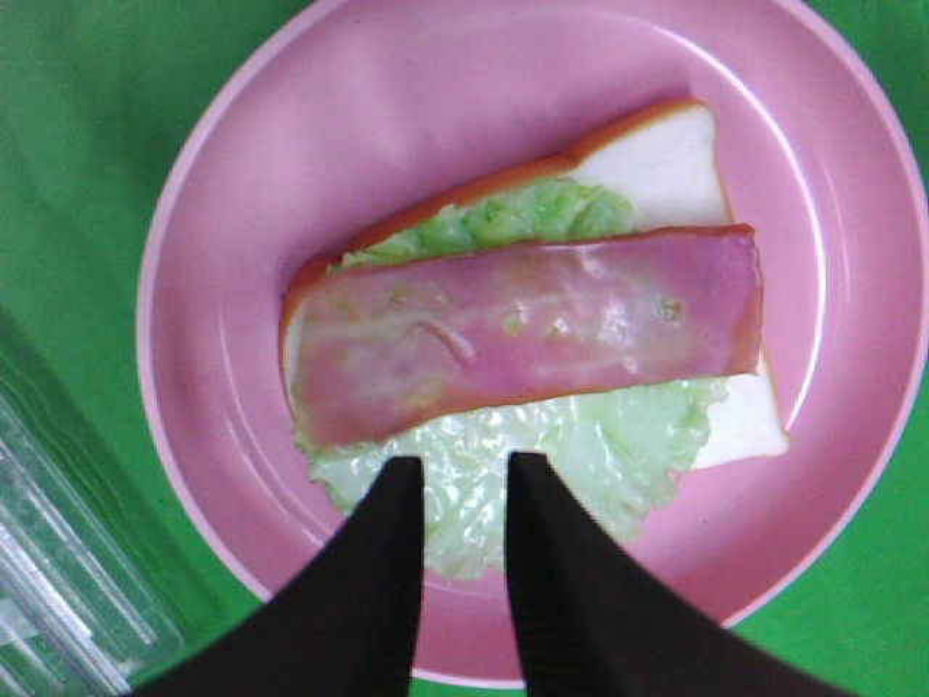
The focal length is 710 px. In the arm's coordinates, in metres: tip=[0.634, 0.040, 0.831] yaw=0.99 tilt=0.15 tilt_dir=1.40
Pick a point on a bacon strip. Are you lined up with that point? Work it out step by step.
Bacon strip: at (530, 334)
Where the gripper would land: (422, 363)
Error right in the picture ≈ 0.027 m
Error up in the picture ≈ 0.008 m
Picture right, in the arm's axes = (cos(yaw), sin(yaw)) = (cos(0.99), sin(0.99)) = (0.549, 0.836)
Picture up, in the arm's axes = (-sin(yaw), cos(yaw)) = (-0.836, 0.549)
Move = error right × picture right + error up × picture up = 0.027 × (0.549, 0.836) + 0.008 × (-0.836, 0.549) = (0.008, 0.027) m
Goal = tip + move = (0.634, 0.040) + (0.008, 0.027) = (0.642, 0.067) m
Distance to move = √(0.008² + 0.027²) = 0.028 m
Lined up (within 0.02 m)? 0.028 ≥ 0.02, so no
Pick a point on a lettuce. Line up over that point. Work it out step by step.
Lettuce: at (581, 443)
Where the gripper would land: (422, 363)
Error right in the picture ≈ 0.044 m
Error up in the picture ≈ -0.026 m
Picture right, in the arm's axes = (cos(yaw), sin(yaw)) = (cos(0.99), sin(0.99)) = (0.549, 0.836)
Picture up, in the arm's axes = (-sin(yaw), cos(yaw)) = (-0.836, 0.549)
Move = error right × picture right + error up × picture up = 0.044 × (0.549, 0.836) + (-0.026) × (-0.836, 0.549) = (0.046, 0.023) m
Goal = tip + move = (0.634, 0.040) + (0.046, 0.023) = (0.680, 0.063) m
Distance to move = √(0.046² + 0.023²) = 0.051 m
Lined up to begin with (within 0.02 m)? 0.051 ≥ 0.02, so no
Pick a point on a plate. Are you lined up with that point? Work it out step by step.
Plate: at (437, 102)
Where the gripper would land: (422, 363)
Error right in the picture ≈ 0.006 m
Error up in the picture ≈ 0.064 m
Picture right, in the arm's axes = (cos(yaw), sin(yaw)) = (cos(0.99), sin(0.99)) = (0.549, 0.836)
Picture up, in the arm's axes = (-sin(yaw), cos(yaw)) = (-0.836, 0.549)
Move = error right × picture right + error up × picture up = 0.006 × (0.549, 0.836) + 0.064 × (-0.836, 0.549) = (-0.050, 0.040) m
Goal = tip + move = (0.634, 0.040) + (-0.050, 0.040) = (0.584, 0.080) m
Distance to move = √((-0.050)² + 0.040²) = 0.064 m
Lined up (within 0.02 m)? 0.064 ≥ 0.02, so no
